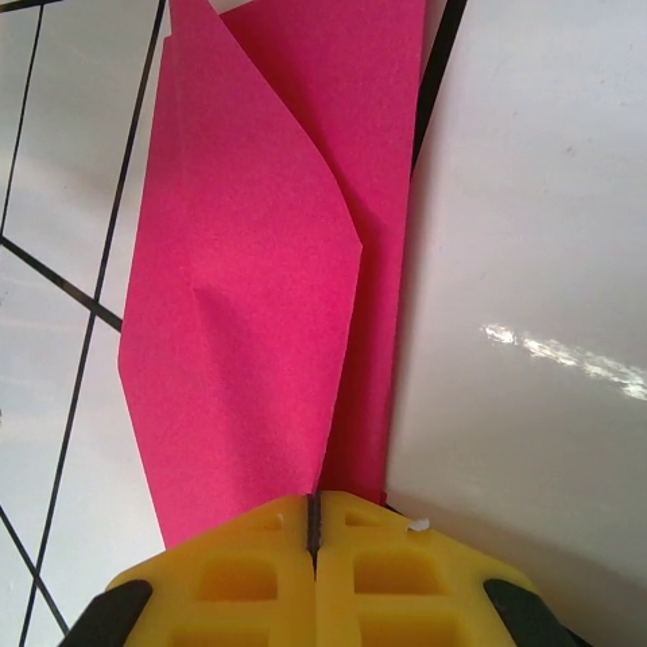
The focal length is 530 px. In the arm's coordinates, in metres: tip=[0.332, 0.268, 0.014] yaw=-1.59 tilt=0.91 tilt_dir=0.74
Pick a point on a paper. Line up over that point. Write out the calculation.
Paper: at (264, 270)
Spot straight below the gripper: (337, 520)
Gap right in the image ≈ -0.009 m
Gap up in the image ≈ 0.048 m
Image right, in the arm's axes = (cos(yaw), sin(yaw)) = (cos(-1.59), sin(-1.59)) = (-0.019, -1.000)
Image up, in the arm's axes = (-sin(yaw), cos(yaw)) = (1.000, -0.019)
Move = gap right * image right + gap up * image up = -0.009 * (-0.019, -1.000) + 0.048 * (1.000, -0.019) = (0.048, 0.008) m
Target = tip + move = (0.332, 0.268) + (0.048, 0.008) = (0.380, 0.276) m
Distance to move = sqrt(0.048^2 + 0.008^2) = 0.049 m
Lined up before the move (within 0.02 m)? 0.049 >= 0.02, so no
